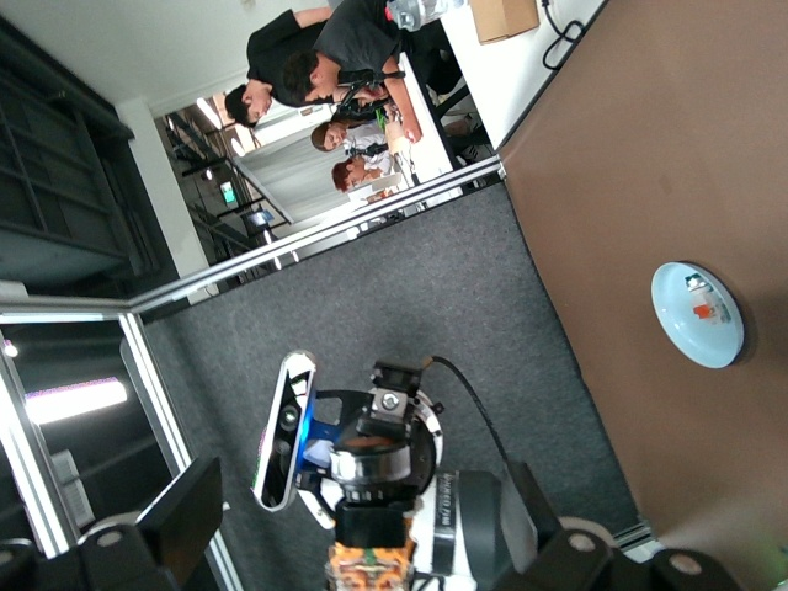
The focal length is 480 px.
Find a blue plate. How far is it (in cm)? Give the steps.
Pixel: (696, 310)
Endpoints: (662, 266), (733, 360)
Size in the image = sqrt((733 - 662)^2 + (360 - 266)^2) = 118 px
Real size ≈ 17.9 cm
Distance from the camera = focal length * real size / size in the image = 480 * 17.9 / 118 = 72.8 cm
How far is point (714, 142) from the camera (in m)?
0.61
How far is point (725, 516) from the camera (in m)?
0.94
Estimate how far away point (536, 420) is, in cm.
141.8
